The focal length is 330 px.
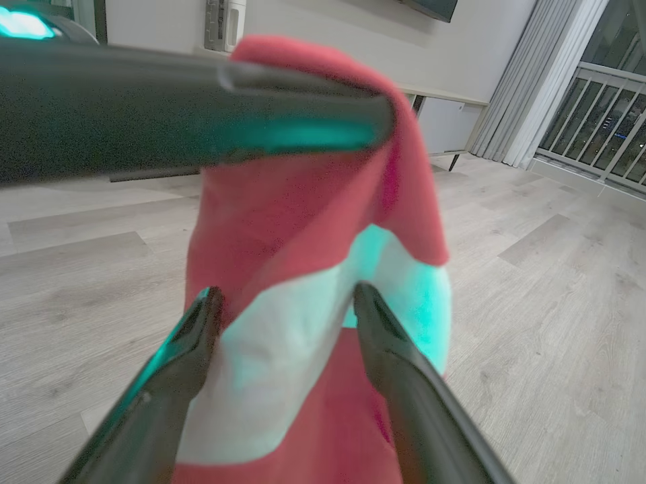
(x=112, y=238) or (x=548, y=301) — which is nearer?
(x=112, y=238)

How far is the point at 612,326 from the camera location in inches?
50.73

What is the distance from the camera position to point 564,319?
4.071 ft

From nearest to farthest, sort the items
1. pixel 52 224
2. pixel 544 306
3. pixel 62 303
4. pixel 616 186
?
pixel 62 303
pixel 52 224
pixel 544 306
pixel 616 186

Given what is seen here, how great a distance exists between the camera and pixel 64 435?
0.502m

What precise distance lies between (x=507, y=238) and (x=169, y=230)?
1.576 meters

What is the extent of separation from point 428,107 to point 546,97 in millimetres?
2014

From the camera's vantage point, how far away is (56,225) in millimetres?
950

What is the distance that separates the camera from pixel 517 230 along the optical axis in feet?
6.283

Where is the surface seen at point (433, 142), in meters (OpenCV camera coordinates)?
(0.693, -0.634, 2.227)

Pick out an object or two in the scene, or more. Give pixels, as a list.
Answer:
- garment (291, 221)

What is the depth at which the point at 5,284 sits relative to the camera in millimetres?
716

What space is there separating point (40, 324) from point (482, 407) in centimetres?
100.2

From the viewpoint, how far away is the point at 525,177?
3.234m

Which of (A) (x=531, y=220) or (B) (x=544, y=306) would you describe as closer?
(B) (x=544, y=306)

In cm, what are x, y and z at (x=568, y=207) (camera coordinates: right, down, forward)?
(180.5, -25.6, 266.7)

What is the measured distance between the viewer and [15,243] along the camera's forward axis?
838 millimetres

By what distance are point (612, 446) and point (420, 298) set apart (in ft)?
3.392
